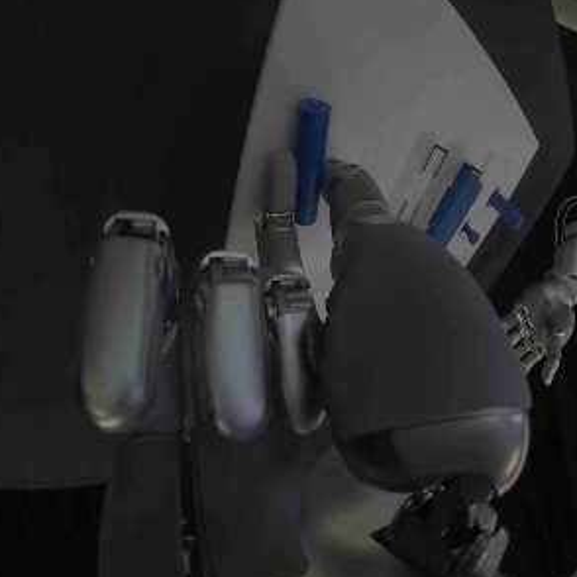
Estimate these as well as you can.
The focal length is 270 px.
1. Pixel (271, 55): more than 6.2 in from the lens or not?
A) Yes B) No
B)
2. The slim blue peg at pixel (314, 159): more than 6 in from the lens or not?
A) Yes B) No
B)
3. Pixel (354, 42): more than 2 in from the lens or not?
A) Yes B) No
A)
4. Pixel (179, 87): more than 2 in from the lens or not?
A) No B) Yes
B)
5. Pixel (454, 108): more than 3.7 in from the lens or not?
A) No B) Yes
B)
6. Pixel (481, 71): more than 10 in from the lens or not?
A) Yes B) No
B)
